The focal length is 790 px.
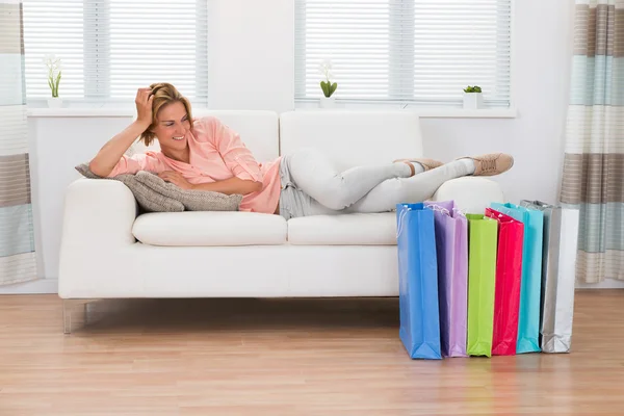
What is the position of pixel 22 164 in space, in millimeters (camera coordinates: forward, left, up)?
(3822, 1404, 209)

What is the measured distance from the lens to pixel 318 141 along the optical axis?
3656 mm

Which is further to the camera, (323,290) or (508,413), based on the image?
(323,290)

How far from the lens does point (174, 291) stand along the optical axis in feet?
9.96

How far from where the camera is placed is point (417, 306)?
2.70m

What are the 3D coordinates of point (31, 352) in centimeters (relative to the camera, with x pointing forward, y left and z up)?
(281, 100, -51)

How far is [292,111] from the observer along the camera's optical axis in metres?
3.77

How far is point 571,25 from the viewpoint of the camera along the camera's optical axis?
4160 millimetres

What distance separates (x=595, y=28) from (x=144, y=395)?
2.94 meters

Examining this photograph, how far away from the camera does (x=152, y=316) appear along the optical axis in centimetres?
340

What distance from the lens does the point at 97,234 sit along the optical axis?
3018 millimetres

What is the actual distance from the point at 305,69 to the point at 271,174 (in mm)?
1101

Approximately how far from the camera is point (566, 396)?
2.32m

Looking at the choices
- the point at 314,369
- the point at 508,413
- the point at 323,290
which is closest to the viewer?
the point at 508,413

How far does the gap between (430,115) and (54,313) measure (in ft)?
6.87

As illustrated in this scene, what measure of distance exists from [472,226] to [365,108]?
5.72 ft

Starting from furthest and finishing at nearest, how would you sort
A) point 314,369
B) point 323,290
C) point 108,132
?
1. point 108,132
2. point 323,290
3. point 314,369

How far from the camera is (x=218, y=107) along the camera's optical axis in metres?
4.04

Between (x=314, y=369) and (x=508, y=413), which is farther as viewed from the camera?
(x=314, y=369)

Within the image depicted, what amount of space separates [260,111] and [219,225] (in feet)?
2.89

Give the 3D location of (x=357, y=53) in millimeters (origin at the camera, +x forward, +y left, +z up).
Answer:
(4301, -247, 842)

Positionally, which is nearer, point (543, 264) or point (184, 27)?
point (543, 264)

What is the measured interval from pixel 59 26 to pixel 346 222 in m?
2.04
